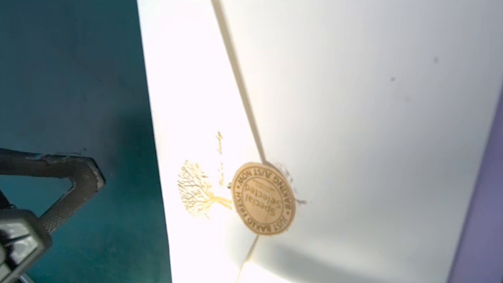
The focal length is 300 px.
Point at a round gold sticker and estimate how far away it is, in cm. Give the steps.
Position in the image: (264, 198)
Edge pixels: (251, 162), (275, 235)
Apparent size = √((275 − 251)² + (235 − 162)²) = 77 px
Real size ≈ 2.6 cm
Depth = focal length × real size ÷ apparent size = 300 × 2.6 ÷ 77 = 10.1 cm
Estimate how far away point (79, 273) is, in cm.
24.4
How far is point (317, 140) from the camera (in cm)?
8.8
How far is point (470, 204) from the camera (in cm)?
7.3
